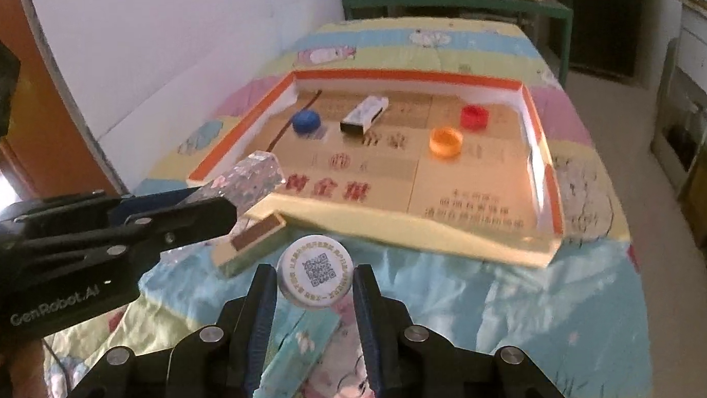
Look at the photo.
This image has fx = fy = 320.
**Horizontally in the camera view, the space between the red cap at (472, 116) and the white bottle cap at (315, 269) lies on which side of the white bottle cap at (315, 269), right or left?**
right

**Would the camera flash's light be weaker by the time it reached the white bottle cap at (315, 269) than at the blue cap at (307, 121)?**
no

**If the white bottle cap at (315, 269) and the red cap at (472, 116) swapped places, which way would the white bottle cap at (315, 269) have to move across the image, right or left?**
right

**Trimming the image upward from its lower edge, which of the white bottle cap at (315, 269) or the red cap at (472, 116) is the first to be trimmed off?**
the white bottle cap

